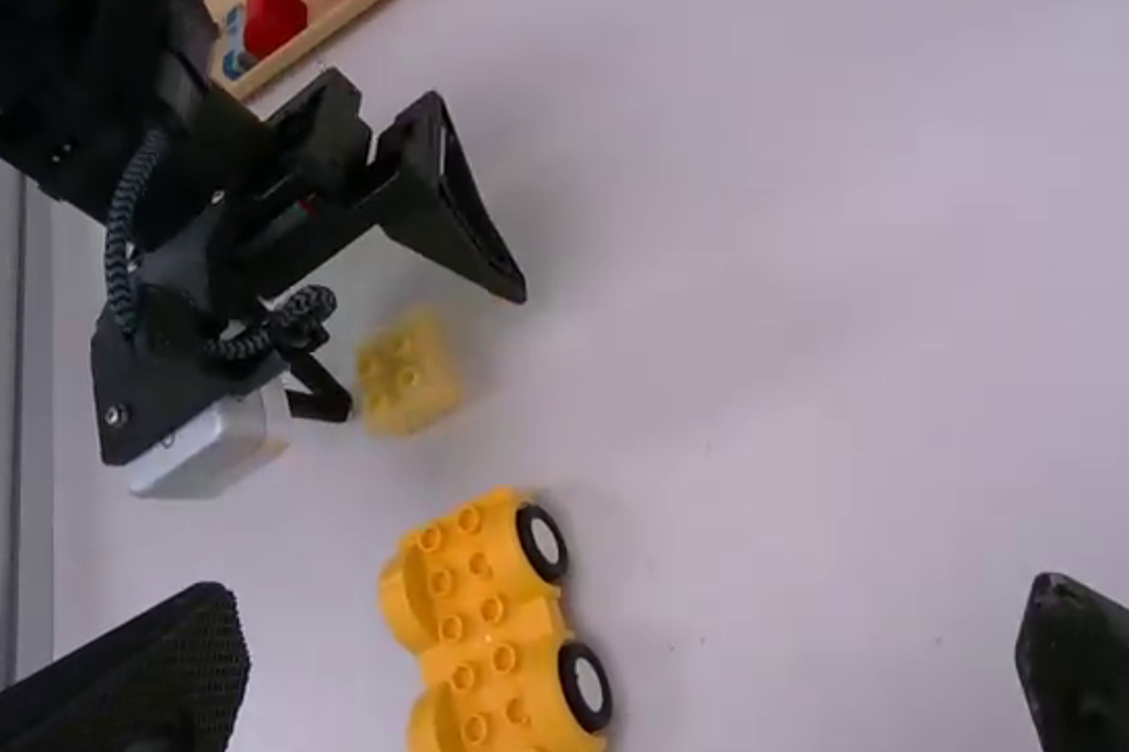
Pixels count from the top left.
**Question:** The block located at (411, 386) — how wide is it in reality? [cm]
**Answer:** About 3.8 centimetres.

**Question:** Distance of the dark wheel located at (586, 685) from the lens? [cm]
**Answer:** About 26.1 centimetres.

**Question:** distance the dark wheel located at (586, 685) and the block located at (411, 386)
[cm]
**Answer:** About 13.0 centimetres.

